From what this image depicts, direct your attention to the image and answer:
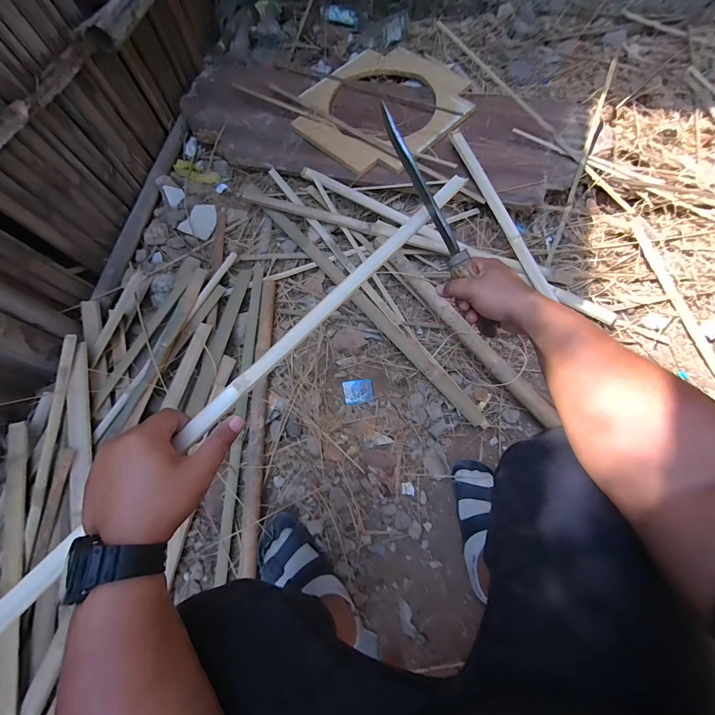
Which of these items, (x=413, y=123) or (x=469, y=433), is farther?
(x=413, y=123)

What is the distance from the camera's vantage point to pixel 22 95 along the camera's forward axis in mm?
672

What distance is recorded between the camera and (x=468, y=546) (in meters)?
0.628

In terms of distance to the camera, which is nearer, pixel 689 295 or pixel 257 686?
pixel 257 686

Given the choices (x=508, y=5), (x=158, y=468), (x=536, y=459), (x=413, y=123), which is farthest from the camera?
(x=508, y=5)

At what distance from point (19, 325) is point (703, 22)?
7.112 feet

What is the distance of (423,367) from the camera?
80.5 centimetres

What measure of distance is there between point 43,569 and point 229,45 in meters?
1.575

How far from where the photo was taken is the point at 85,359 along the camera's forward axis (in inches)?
28.66

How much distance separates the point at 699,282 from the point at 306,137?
44.49 inches

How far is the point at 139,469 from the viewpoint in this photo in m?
0.274

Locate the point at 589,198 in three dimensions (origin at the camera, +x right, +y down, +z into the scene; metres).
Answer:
(0.683, -0.469, 0.989)

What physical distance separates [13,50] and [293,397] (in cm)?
87.5

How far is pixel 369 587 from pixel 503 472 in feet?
1.477

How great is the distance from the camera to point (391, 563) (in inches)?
27.09

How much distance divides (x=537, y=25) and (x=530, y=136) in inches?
23.10

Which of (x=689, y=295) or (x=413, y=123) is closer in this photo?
(x=689, y=295)

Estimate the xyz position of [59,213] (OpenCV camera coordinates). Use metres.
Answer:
(-0.689, -0.334, 0.777)

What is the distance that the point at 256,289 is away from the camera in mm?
887

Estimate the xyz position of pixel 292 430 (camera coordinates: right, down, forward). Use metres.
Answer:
(-0.150, 0.169, 0.776)

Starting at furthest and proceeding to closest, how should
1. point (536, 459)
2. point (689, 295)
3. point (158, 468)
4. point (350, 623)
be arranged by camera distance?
point (689, 295) → point (350, 623) → point (536, 459) → point (158, 468)

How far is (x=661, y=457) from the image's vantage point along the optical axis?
0.263 metres

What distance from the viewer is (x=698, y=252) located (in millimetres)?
869
